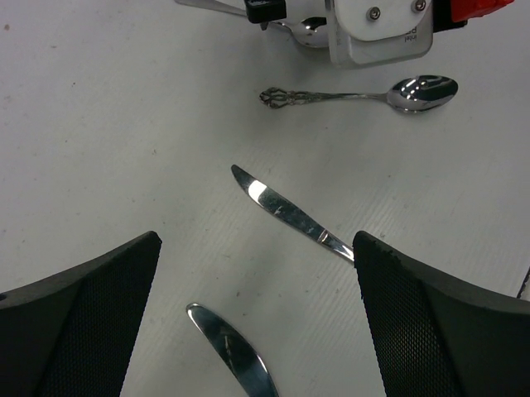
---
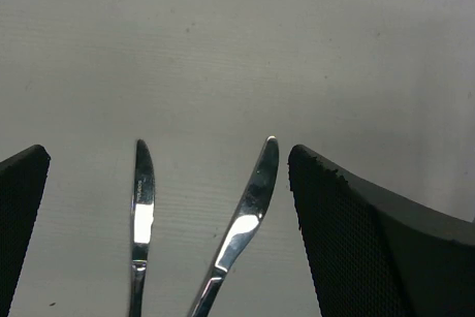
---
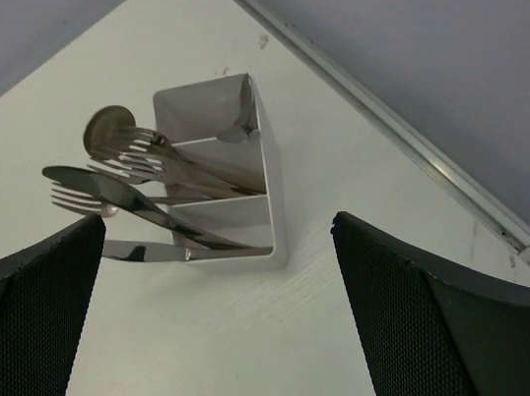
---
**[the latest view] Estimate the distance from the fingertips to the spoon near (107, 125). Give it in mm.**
196 mm

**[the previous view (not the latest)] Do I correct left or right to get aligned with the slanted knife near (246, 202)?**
Right

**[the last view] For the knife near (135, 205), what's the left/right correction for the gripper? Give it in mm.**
Left: 69 mm

